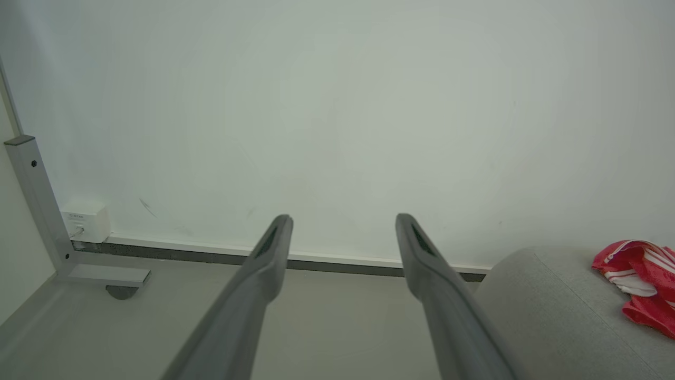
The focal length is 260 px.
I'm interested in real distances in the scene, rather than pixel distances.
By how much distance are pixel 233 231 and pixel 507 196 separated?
0.810 metres

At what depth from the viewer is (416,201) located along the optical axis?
0.736 meters

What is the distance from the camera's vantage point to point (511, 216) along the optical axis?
80.0cm

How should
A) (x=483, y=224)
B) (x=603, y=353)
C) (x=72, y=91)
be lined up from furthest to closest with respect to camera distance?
(x=483, y=224), (x=72, y=91), (x=603, y=353)

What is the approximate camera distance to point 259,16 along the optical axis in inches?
19.30

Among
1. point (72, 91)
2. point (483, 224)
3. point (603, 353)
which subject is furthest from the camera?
point (483, 224)

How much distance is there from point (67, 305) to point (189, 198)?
1.203ft

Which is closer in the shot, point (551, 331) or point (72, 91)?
point (551, 331)

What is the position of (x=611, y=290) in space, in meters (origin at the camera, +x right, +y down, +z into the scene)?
(0.503, 0.163, 0.441)

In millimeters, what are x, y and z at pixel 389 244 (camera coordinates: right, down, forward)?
(165, 136, 808)

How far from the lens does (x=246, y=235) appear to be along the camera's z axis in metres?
0.734

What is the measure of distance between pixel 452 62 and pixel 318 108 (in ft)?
1.041

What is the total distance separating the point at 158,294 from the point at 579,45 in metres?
1.194

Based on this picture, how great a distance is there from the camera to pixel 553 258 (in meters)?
0.532

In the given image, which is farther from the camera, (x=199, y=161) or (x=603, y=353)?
(x=199, y=161)

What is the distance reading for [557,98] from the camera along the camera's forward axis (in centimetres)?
62.5

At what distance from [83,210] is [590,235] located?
61.66 inches

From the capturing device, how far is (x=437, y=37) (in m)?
0.537

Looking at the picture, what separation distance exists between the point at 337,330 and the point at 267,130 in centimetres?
53.4

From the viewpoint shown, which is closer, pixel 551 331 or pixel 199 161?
pixel 551 331

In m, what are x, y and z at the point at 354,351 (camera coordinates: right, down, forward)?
(0.042, 0.370, 0.625)

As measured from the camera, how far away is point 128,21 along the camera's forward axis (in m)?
0.469

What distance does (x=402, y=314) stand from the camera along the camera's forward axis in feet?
2.462
